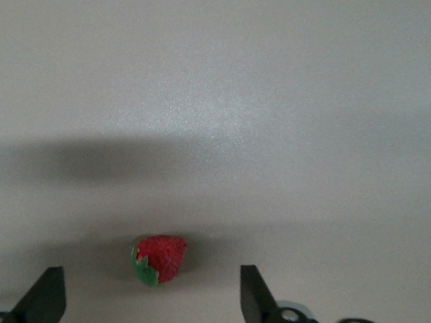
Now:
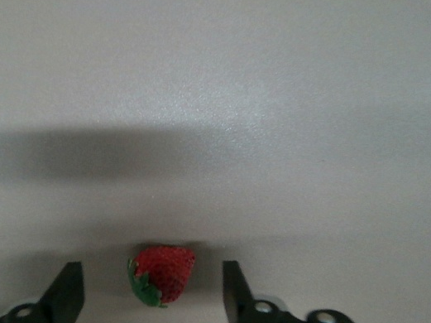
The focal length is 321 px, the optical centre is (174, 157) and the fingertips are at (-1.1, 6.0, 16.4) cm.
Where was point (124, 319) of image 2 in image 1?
[126, 296]
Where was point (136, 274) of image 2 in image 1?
[137, 258]
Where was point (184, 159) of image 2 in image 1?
[175, 163]
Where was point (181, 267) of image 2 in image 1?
[175, 252]
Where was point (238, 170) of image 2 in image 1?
[222, 170]
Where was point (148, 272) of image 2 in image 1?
[147, 257]
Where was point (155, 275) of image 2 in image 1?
[153, 259]
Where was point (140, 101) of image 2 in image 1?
[137, 115]
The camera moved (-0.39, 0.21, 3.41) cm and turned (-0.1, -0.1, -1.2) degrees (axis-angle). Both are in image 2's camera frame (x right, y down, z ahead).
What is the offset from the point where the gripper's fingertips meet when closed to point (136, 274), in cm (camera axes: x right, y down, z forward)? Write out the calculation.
Same point in image 1: (137, 258)
Lens distortion: small
Without the rotation = (137, 258) rotated by (0.1, 0.1, 1.2) degrees = (135, 257)
Disparity in y = 257 - 274 = -17 px
Pixels from centre = 257 - 157 = 100 px
Depth = (focal length * move down - pixels from centre * move ahead) / disparity = (321 * 0.21 - 100 * 3.41) / (-17) = (67.41 - 341) / (-17) = -273.59 / (-17) = 16.1 cm
Right of the camera = (x - centre x) * depth / focal length = (136 - 174) * 16.1 / 321 = -1.9 cm
Down from the camera = (y - centre y) * depth / focal length = (274 - 157) * 16.1 / 321 = 5.9 cm
Offset = (right, down, depth) - fingertips = (-1.9, 5.9, 16.1) - (-1.1, 6.0, 16.4) = (-0.8, -0.1, -0.3) cm
Would the fingertips close on that exact spot? yes
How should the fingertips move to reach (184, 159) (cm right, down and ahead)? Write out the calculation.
Same point in image 1: (175, 163)
Lens distortion: small
Without the rotation = (175, 163) rotated by (0.1, 0.1, 1.2) degrees = (175, 162)
Disparity in x = 175 - 184 = -9 px, too small to triangulate
Estimated depth ~ 17.5 cm
Right of the camera = (x - centre x) * depth / focal length = (184 - 174) * 17.5 / 321 = 0.5 cm
Down from the camera = (y - centre y) * depth / focal length = (159 - 157) * 17.5 / 321 = 0.1 cm
Offset = (right, down, depth) - fingertips = (0.5, 0.1, 17.5) - (-1.1, 6.0, 16.4) = (1.6, -5.9, 1.1) cm
Would the fingertips close on that exact spot? no
